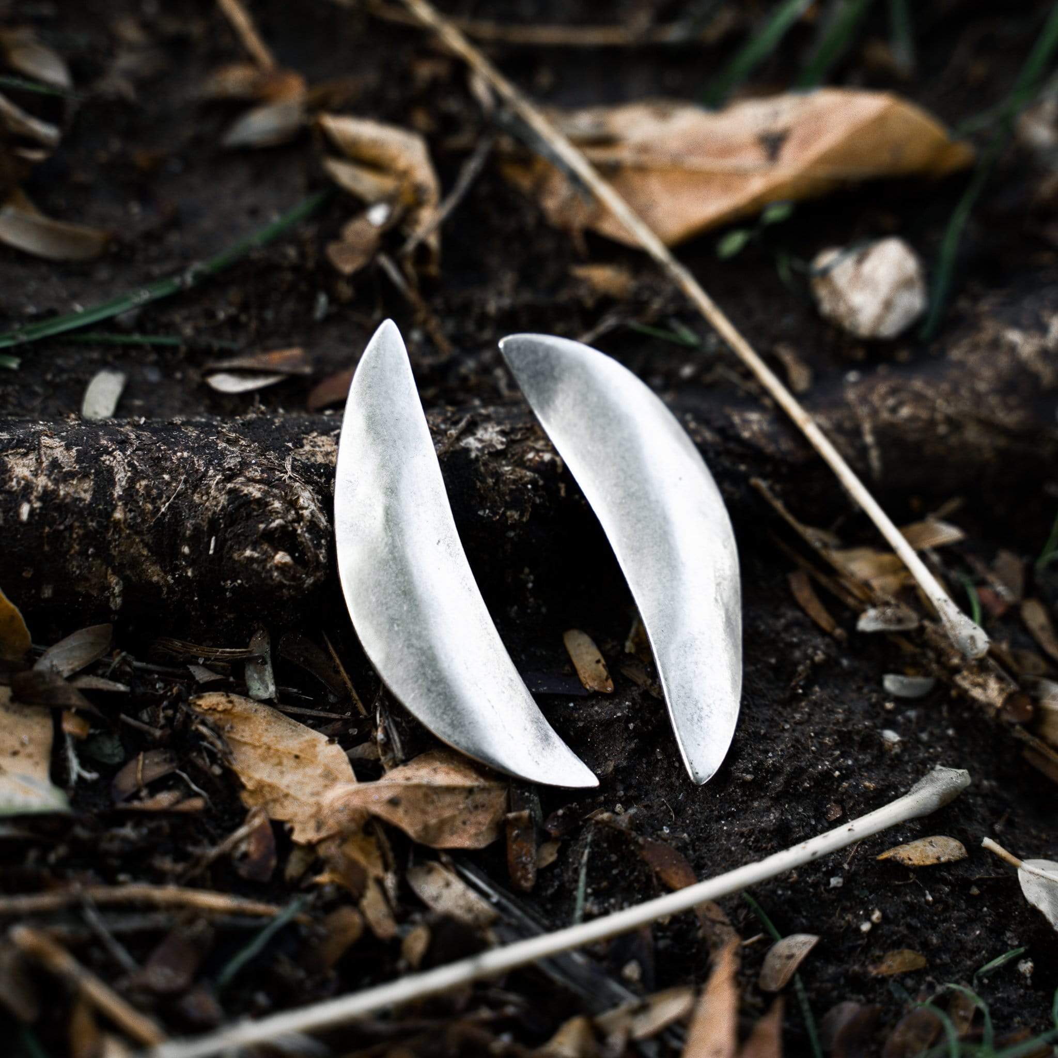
### how long the small wood chip at pixel <927, 852> in real life
Reply in plain English.
My estimate is 1.0 cm.

### How far should the jaws open to grab the small wood chip at pixel <927, 852>? Reply in plain English.
0.3 cm

### Estimate the silver crescent earring at pixel <426, 583>'s real width, not how big it looks in the image. Reply in plain English.
Maybe 1.5 cm.

### Looking at this photo, what's the depth of the small wood chip at pixel <927, 852>? Reply in plain English.
Roughly 16.9 cm from the viewpoint.

### Between the green grass blade at pixel <259, 942> and the silver crescent earring at pixel <426, 583>, which is at greater depth? Reply in plain English.
I'd go with the silver crescent earring.

